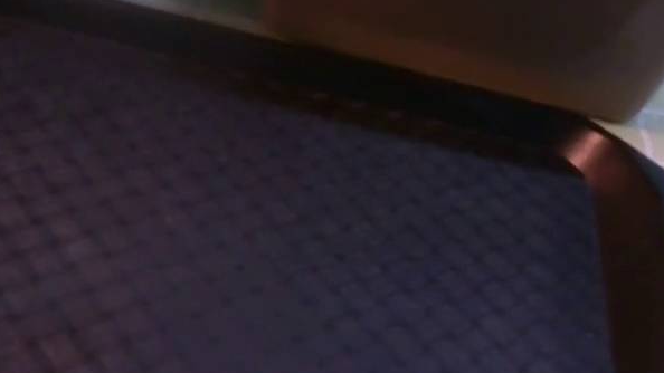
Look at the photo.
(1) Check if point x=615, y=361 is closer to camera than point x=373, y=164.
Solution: Yes.
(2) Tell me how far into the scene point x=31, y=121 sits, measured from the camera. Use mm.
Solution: About 342 mm.
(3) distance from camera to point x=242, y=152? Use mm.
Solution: About 348 mm.
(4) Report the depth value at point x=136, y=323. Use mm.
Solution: About 285 mm.
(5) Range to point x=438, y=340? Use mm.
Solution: About 297 mm.
